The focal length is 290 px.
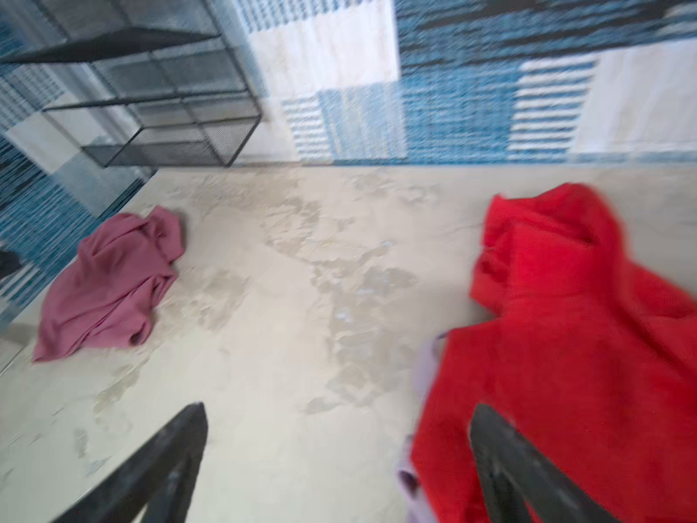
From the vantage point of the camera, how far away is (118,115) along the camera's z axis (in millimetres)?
607

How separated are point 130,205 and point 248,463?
584 millimetres

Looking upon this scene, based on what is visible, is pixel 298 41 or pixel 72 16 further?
pixel 72 16

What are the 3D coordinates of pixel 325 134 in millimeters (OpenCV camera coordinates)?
(-39, -201, 492)

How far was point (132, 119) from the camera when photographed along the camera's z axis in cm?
59.2

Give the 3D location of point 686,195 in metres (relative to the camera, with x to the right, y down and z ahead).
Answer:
(0.341, -0.063, 0.310)

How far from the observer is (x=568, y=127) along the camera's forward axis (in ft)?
1.222

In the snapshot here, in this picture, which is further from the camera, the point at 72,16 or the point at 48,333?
the point at 72,16

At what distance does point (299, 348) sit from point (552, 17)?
0.412m

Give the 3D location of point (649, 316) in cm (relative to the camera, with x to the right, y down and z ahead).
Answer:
(14.7, 2.5, 15.0)

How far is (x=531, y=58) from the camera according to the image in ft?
1.095

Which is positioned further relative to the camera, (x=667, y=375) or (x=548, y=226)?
(x=548, y=226)

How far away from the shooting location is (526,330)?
0.186 metres

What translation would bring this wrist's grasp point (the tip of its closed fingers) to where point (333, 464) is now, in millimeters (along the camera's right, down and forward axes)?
(-8, 110, 153)

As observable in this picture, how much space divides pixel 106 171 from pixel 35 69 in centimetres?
19.2

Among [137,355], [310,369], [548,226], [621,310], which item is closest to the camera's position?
[621,310]

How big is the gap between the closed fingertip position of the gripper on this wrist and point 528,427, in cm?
11.8

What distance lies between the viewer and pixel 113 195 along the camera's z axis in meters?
0.668

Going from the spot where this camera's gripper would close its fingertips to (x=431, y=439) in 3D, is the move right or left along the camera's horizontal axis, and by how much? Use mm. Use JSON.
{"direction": "right", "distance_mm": 53}

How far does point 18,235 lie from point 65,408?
393 mm

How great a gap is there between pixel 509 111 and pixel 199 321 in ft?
1.545

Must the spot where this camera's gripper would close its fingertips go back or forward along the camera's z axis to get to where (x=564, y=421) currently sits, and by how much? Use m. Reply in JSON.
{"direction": "forward", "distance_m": 0.059}

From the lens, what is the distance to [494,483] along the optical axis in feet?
0.280

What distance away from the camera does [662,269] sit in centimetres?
27.3

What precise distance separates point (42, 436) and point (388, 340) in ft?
1.363

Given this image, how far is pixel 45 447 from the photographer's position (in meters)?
0.322

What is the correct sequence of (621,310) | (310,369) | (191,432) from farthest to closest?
(310,369) → (621,310) → (191,432)
